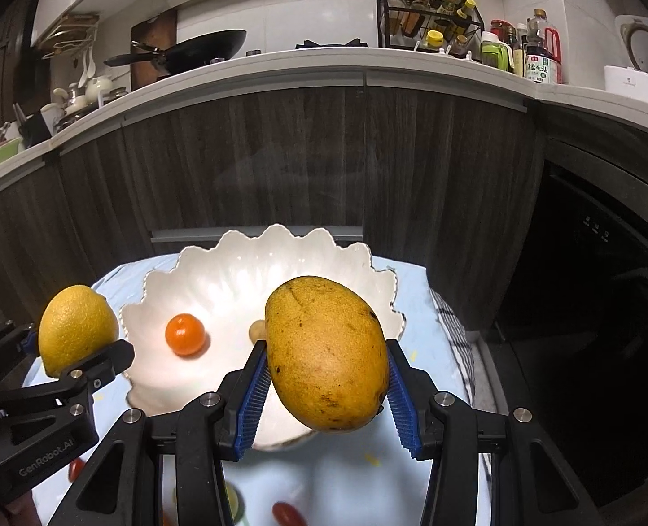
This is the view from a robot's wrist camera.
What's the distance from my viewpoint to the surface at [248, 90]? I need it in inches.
18.3in
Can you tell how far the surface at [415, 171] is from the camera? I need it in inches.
21.0in
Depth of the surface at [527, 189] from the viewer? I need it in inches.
19.6in
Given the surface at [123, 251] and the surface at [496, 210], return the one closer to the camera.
the surface at [496, 210]
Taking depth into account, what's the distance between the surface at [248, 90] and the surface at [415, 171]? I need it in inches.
15.0in
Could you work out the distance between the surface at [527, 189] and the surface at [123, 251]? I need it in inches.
45.1in
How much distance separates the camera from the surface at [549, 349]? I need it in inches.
16.5in
